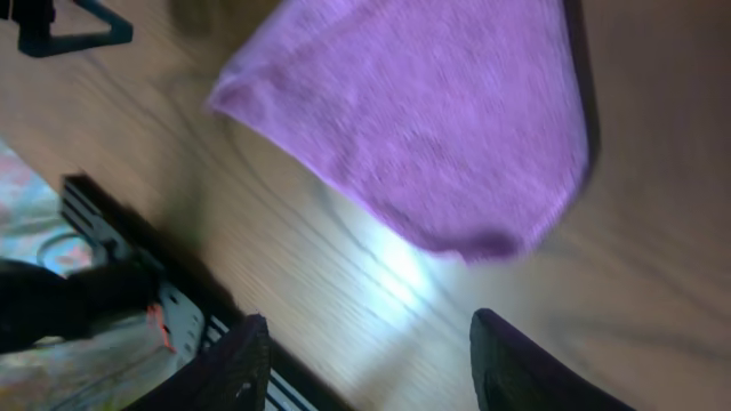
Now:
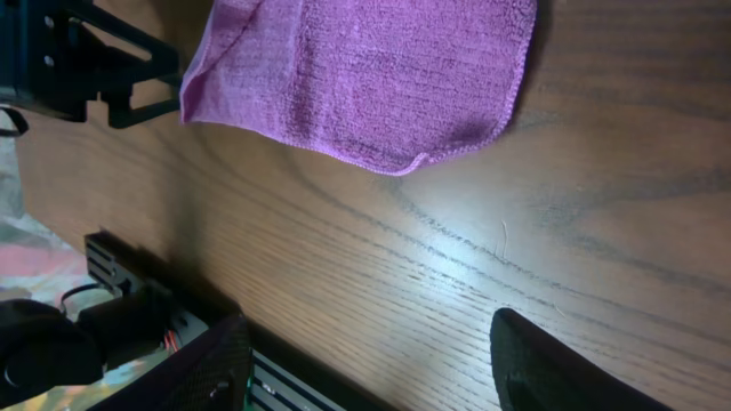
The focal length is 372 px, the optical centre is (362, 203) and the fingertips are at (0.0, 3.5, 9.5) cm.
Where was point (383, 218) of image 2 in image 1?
[401, 274]
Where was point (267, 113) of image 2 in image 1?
[314, 152]
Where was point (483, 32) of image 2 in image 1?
[534, 169]
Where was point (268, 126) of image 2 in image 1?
[312, 162]
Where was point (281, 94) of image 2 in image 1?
[331, 141]
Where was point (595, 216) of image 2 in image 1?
[583, 334]
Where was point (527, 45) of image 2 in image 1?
[566, 195]
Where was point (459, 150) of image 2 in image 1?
[488, 259]
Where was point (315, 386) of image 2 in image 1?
[297, 387]
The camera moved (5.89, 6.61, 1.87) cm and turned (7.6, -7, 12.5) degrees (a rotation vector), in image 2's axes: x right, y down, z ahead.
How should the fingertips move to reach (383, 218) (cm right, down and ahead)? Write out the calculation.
Same point in image 1: (401, 274)
Lens distortion: small
With the camera's turn undone = (401, 274) rotated by (-7.6, 7, -12.5) degrees = (471, 313)
Disparity in y = 313 − 218 = 95 px
Pixels from centre = 313 − 203 = 110 px
Depth = (focal length × move down − pixels from centre × move ahead) ÷ disparity = (372 × 6.61 − 110 × 1.87) ÷ 95 = (2458.92 − 205.7) ÷ 95 = 2253.22 ÷ 95 = 23.7 cm
Right of the camera = (x − centre x) × depth ÷ focal length = (383 − 362) × 23.7 ÷ 372 = 1.3 cm
Down from the camera = (y − centre y) × depth ÷ focal length = (218 − 203) × 23.7 ÷ 372 = 1.0 cm
From the fingertips = (right, down, depth) − fingertips = (1.3, 1.0, 23.7) − (0.0, 3.5, 9.5) = (1.3, -2.5, 14.2) cm
Would the fingertips close on that exact spot? no
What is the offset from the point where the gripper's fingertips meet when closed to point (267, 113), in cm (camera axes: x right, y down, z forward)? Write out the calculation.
Same point in image 1: (314, 152)
Lens distortion: small
With the camera's turn undone = (314, 152) rotated by (-7.6, 7, -12.5) degrees = (355, 208)
Disparity in y = 208 − 113 = 95 px
Pixels from centre = 208 − 203 = 5 px
Depth = (focal length × move down − pixels from centre × move ahead) ÷ disparity = (372 × 6.61 − 5 × 1.87) ÷ 95 = (2458.92 − 9.35) ÷ 95 = 2449.57 ÷ 95 = 25.8 cm
Right of the camera = (x − centre x) × depth ÷ focal length = (267 − 362) × 25.8 ÷ 372 = -6.6 cm
Down from the camera = (y − centre y) × depth ÷ focal length = (113 − 203) × 25.8 ÷ 372 = -6.2 cm
From the fingertips = (right, down, depth) − fingertips = (-6.6, -6.2, 25.8) − (0.0, 3.5, 9.5) = (-6.6, -9.7, 16.3) cm
Would the fingertips close on that exact spot? no
